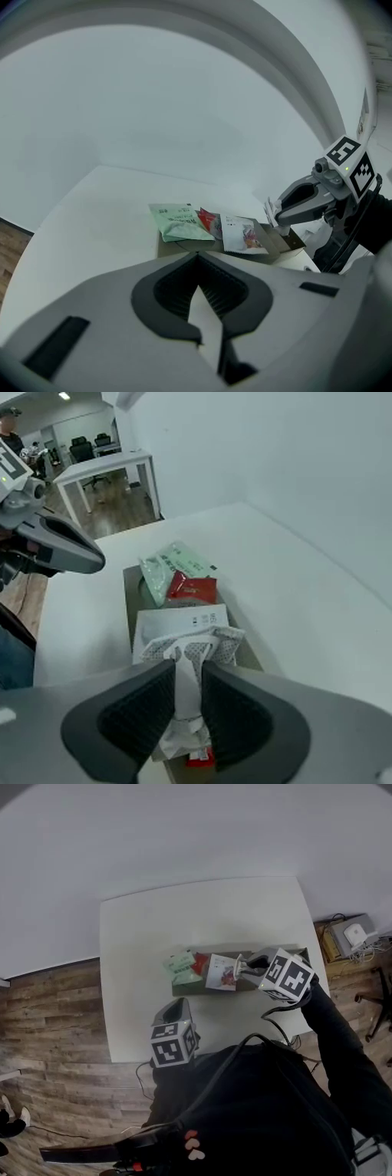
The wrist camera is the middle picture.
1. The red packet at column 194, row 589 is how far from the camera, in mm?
230 mm
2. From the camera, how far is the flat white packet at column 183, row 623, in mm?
194 mm
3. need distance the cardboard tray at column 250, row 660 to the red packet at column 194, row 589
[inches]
4.1 in
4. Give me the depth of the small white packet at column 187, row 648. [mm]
115 mm
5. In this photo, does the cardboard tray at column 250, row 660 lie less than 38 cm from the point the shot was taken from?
yes
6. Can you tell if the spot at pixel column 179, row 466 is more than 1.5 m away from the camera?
no
